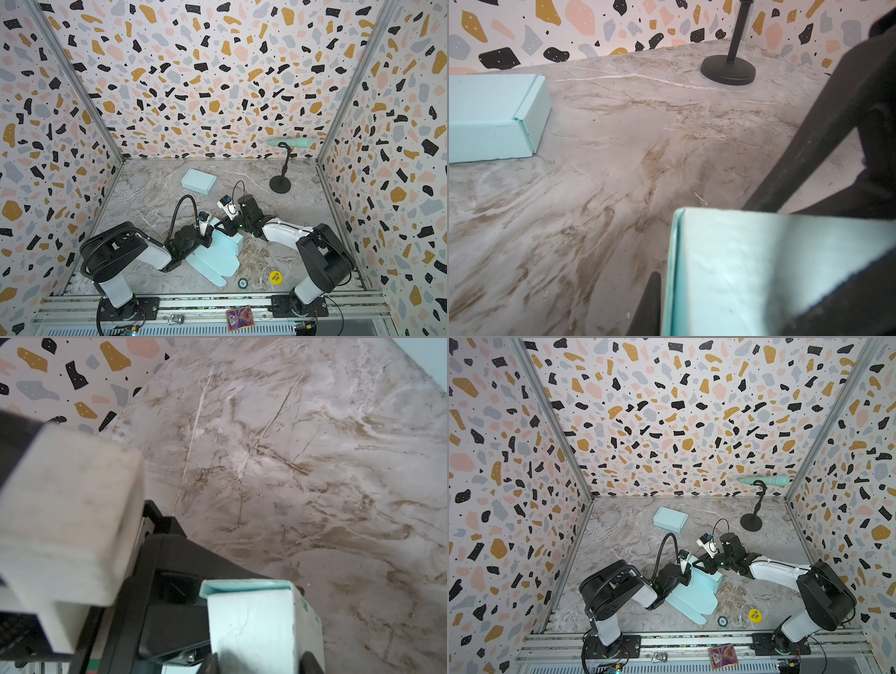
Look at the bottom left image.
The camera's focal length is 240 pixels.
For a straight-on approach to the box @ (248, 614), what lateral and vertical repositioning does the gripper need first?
0.3cm left, then 1.9cm up

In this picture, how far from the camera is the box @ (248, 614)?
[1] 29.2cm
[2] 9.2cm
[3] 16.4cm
2

